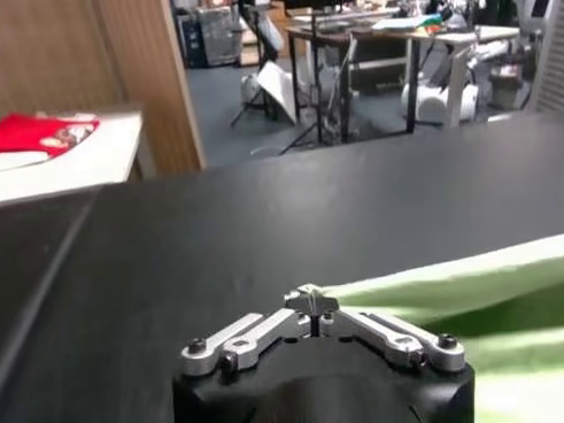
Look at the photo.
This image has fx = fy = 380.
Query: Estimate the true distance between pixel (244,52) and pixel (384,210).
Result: Best guess: 5700 mm.
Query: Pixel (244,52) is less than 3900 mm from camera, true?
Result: no
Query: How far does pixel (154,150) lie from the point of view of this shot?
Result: Somewhere near 1189 mm.
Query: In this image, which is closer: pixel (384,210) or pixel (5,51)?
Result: Closer: pixel (384,210)
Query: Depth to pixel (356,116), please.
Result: Somewhere near 3285 mm.
